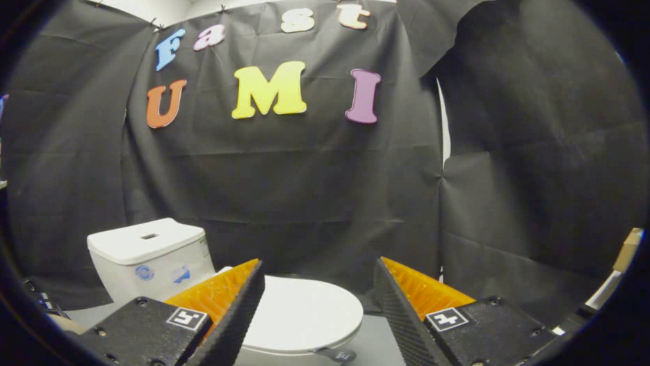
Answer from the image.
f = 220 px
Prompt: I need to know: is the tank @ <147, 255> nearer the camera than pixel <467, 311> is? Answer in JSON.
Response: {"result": false}

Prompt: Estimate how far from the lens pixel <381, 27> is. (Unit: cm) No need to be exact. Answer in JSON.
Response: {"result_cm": 91}

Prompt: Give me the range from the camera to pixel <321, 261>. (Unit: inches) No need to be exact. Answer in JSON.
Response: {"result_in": 45}

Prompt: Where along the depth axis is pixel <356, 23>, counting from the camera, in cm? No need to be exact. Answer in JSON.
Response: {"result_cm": 92}

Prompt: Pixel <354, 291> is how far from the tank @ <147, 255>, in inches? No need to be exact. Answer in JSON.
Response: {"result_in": 42}

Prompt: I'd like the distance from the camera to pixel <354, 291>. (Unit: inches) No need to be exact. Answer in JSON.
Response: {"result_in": 44}

